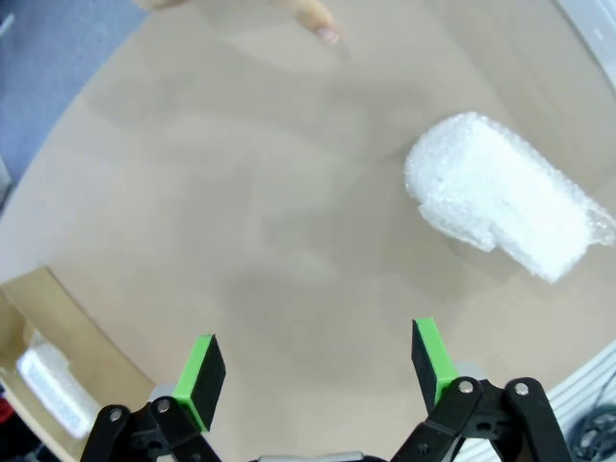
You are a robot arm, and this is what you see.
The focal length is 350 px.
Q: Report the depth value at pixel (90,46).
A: Around 120.4 cm.
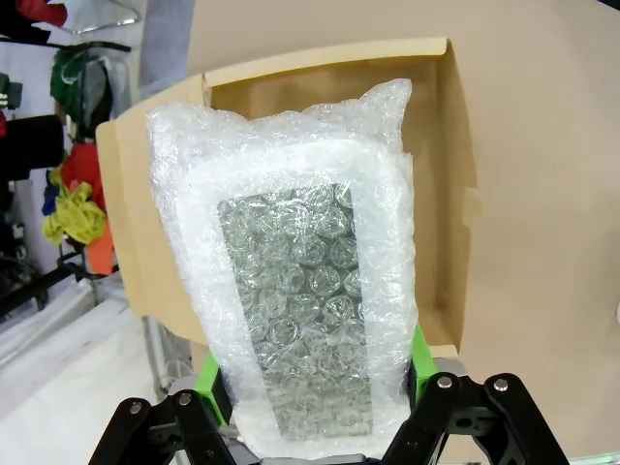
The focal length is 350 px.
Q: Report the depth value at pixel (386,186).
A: Around 9.3 cm.
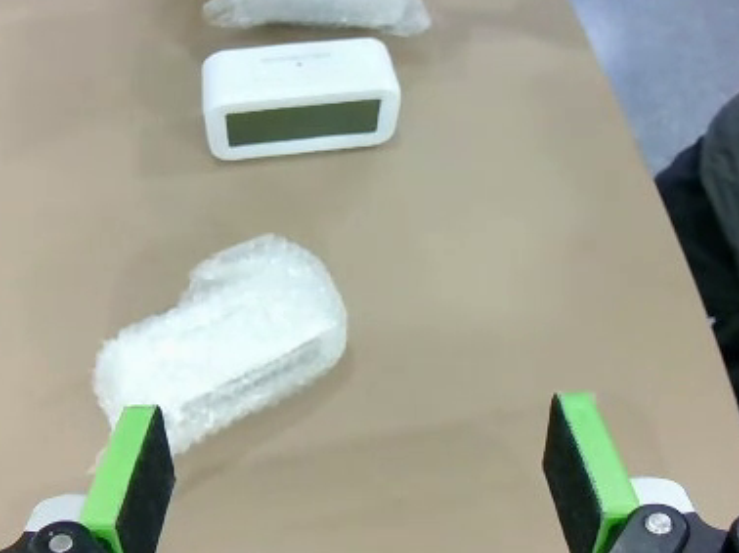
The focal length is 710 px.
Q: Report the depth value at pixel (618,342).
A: Around 48.8 cm.
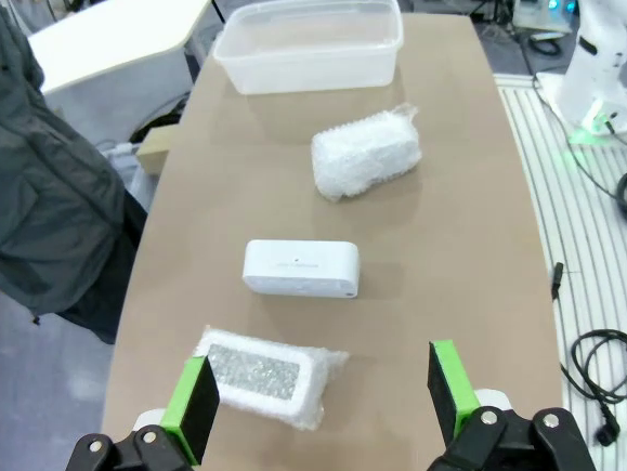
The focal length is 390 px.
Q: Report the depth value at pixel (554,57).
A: Around 196.7 cm.
